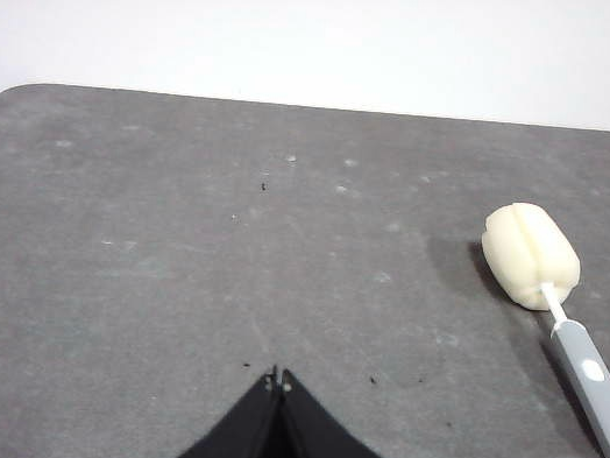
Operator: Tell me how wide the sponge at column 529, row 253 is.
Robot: roughly 5.5 centimetres
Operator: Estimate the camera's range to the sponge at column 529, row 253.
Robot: roughly 36.4 centimetres
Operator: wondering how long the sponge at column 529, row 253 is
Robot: roughly 8.1 centimetres
